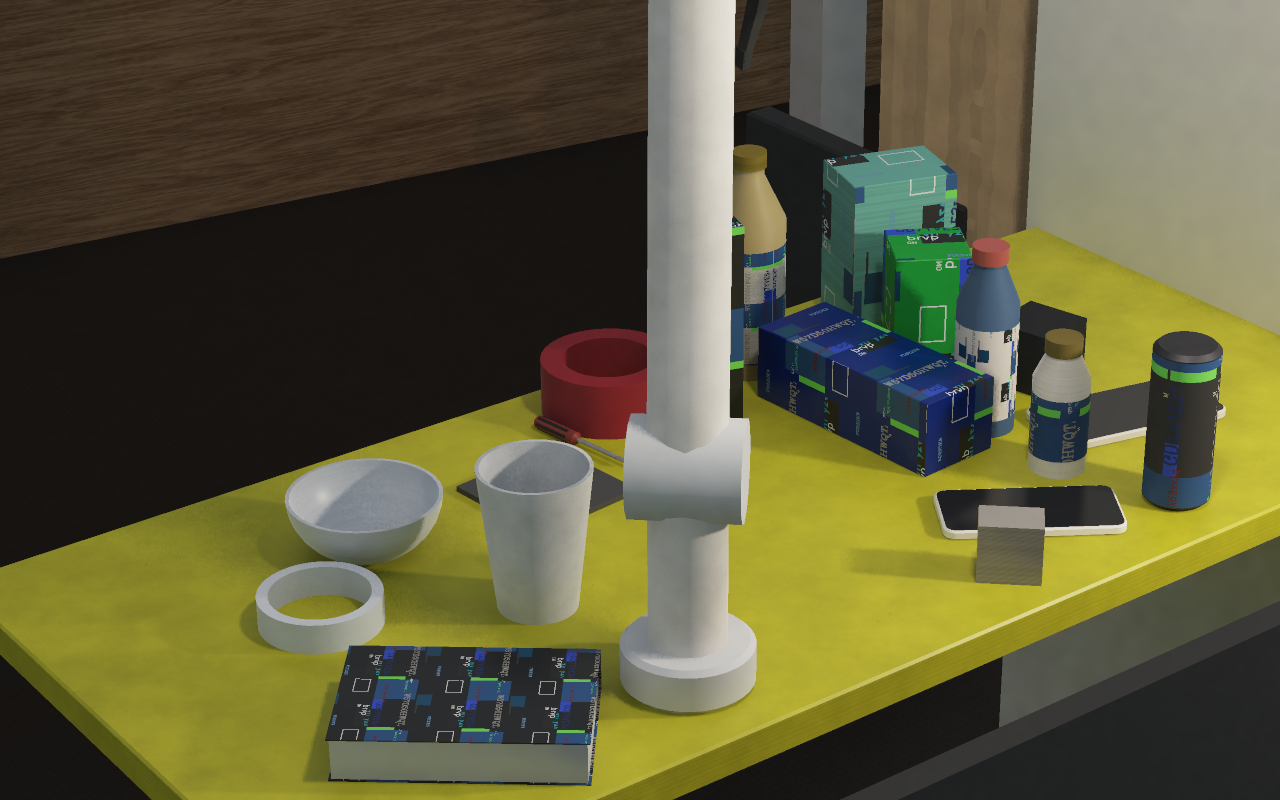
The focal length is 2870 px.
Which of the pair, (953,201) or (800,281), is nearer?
(953,201)

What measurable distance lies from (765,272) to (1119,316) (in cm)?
35.8

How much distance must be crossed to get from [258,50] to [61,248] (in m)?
0.500

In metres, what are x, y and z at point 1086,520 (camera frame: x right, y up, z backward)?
(0.343, -0.093, -2.203)

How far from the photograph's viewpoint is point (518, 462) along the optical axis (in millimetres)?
2102

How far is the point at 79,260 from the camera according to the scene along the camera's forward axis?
5065 millimetres

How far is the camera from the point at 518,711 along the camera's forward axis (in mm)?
1922

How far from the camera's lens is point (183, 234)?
5.166 m

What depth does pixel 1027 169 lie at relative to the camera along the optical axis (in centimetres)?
369.2

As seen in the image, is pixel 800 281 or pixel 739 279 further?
pixel 800 281

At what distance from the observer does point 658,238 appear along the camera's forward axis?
6.123 ft

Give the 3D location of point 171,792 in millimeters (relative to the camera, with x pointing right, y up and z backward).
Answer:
(-312, -261, -1907)

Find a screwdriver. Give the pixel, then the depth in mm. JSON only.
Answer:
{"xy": [568, 435], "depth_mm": 2338}

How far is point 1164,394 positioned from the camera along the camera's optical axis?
2.190 m

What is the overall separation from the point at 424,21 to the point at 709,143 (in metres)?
3.519

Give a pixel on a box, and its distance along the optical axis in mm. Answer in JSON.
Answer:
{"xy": [875, 388], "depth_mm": 2298}

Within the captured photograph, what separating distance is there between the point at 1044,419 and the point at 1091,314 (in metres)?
0.322

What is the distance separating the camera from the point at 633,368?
7.937 ft

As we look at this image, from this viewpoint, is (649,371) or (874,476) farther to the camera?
(874,476)
